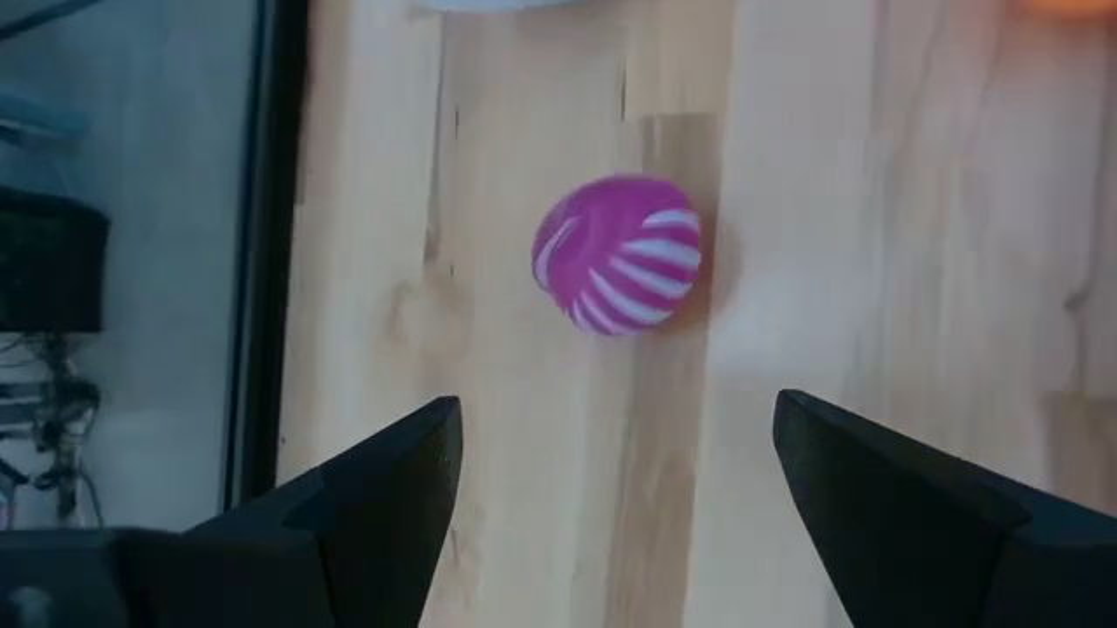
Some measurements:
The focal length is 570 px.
Grasp planning: width of the ball at 618,238? (Unit: cm) -> 5.2 cm
the depth at the ball at 618,238? (Unit: cm) -> 16.1 cm
